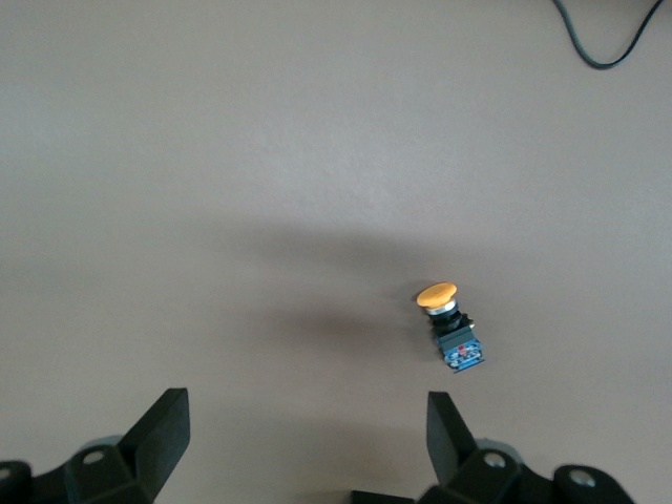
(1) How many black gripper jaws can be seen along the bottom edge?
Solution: There are two black gripper jaws along the bottom edge.
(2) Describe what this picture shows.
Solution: A push button switch with a yellow cap and a blue lower part lies on a plain grey surface, with black gripper jaws at the bottom and a dark cable at the top right.
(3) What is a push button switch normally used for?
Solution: Controlling an electrical circuit by pressing it
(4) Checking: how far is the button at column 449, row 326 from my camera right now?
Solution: The camera is 38.4 cm from the button at column 449, row 326.
